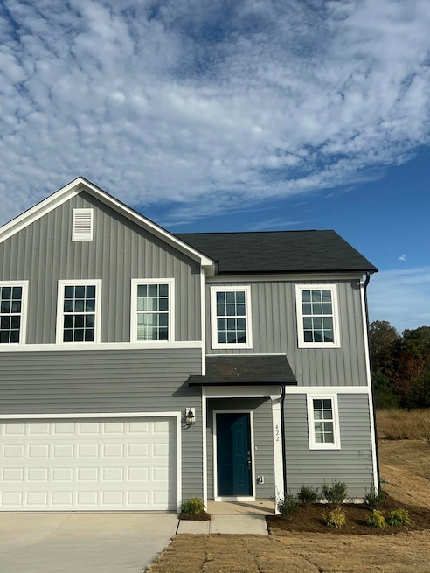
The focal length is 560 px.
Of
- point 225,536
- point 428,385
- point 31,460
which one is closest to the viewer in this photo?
point 225,536

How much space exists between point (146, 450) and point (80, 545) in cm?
354

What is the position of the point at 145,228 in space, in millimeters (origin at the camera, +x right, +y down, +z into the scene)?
(-1884, -1561, 15036)

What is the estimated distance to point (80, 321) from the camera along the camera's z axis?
14.5m

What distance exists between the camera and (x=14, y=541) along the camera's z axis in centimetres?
1112

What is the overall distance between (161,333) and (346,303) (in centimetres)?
533

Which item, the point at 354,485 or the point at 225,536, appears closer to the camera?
the point at 225,536

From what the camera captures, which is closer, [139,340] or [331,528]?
[331,528]

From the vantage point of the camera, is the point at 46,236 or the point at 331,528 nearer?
the point at 331,528

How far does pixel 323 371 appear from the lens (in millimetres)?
15599

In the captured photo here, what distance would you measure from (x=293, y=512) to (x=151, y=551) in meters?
4.14

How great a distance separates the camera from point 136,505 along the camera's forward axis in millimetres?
13682

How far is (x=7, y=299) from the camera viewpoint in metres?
14.6

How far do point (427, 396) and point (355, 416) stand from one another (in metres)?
26.9

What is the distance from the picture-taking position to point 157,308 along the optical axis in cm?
1464

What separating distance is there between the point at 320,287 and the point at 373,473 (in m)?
5.13

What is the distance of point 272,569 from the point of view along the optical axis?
795cm

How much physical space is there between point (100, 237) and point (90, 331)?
2.55 metres

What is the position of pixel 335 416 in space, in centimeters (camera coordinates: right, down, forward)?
(324, 352, 1535)

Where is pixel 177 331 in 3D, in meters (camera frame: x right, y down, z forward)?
(-0.96, 1.15, 14.46)

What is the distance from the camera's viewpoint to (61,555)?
9.72 metres

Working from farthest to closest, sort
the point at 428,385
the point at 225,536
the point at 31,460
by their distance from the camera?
the point at 428,385, the point at 31,460, the point at 225,536

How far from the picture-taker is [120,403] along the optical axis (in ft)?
46.2
